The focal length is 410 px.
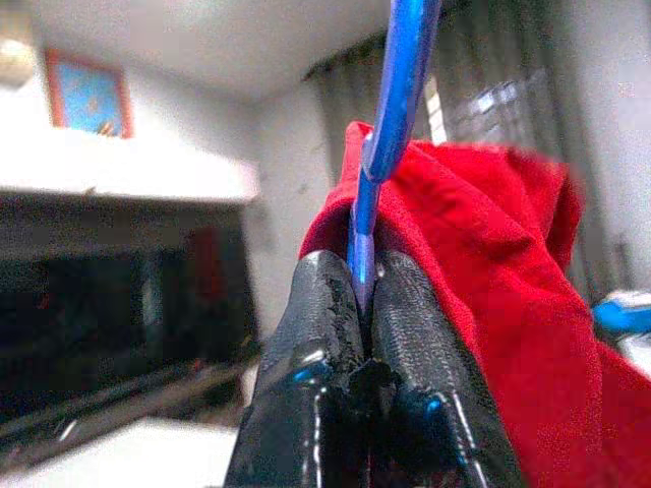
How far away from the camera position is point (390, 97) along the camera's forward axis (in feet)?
0.210

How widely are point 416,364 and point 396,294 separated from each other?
0.015 meters

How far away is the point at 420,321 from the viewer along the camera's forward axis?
65mm

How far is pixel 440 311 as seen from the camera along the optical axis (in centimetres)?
6.9

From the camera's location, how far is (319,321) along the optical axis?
64mm

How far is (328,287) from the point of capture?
0.072 m

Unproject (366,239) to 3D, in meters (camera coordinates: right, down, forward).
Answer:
(0.008, 0.000, 0.083)

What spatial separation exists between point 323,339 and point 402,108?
38mm

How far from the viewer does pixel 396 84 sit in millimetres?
63

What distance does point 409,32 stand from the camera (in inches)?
2.32

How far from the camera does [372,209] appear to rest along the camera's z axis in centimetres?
8.3

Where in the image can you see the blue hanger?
[392, 113]

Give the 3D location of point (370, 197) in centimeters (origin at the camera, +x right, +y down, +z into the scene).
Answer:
(0.9, -0.8, 8.2)

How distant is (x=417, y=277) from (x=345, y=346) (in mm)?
22
